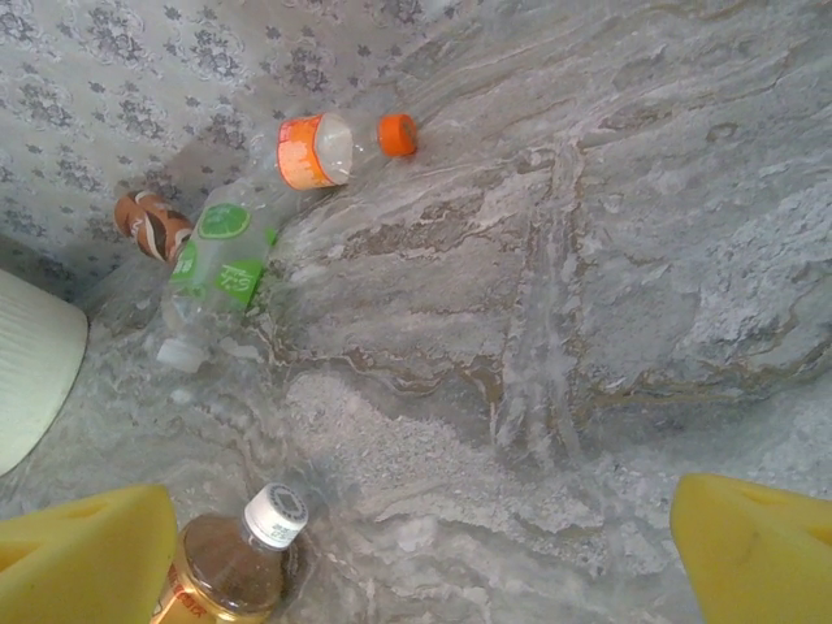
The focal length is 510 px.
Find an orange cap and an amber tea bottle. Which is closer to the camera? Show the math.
Orange cap: at (397, 129), depth ~ 37.6 cm
Amber tea bottle: at (229, 572), depth ~ 25.5 cm
Compare the depths: 25.5 < 37.6
Closer: amber tea bottle
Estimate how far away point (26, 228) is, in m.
0.62
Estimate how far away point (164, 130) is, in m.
0.54
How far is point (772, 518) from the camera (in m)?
0.07
